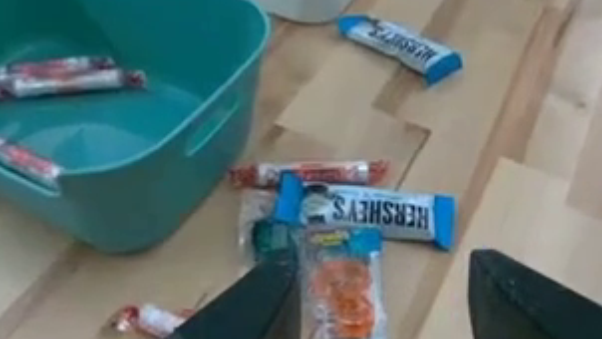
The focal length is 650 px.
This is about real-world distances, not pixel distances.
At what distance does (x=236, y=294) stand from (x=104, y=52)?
1.187ft

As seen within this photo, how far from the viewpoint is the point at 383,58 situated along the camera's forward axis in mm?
442

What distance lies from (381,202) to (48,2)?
0.25 m

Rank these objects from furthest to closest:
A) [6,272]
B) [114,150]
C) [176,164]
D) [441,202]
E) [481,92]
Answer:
[481,92] > [114,150] > [441,202] > [6,272] > [176,164]

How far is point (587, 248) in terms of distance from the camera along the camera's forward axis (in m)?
0.34

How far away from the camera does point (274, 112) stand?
0.40m

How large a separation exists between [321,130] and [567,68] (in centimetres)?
18.6

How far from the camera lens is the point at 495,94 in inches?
16.58

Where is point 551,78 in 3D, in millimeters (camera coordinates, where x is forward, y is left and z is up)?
(435, -172, 62)

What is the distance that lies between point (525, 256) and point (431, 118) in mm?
111

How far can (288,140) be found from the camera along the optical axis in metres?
0.39

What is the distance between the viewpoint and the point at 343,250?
1.042ft

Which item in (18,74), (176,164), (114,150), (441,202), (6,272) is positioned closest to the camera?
(176,164)

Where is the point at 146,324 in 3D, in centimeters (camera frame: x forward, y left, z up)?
(29.7, 7.0, -7.0)

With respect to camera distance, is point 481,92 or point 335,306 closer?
point 335,306

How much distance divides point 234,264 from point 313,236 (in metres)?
0.04

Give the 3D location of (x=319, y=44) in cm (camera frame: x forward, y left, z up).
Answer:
(45.0, -1.3, 8.7)

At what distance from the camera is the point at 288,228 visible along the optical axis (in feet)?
1.07

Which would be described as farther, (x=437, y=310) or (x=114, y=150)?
(x=114, y=150)

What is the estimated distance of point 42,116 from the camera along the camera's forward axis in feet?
1.27

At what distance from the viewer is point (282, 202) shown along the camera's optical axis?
1.109ft

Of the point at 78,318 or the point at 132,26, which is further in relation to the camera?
the point at 132,26

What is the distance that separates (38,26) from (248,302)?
390 millimetres
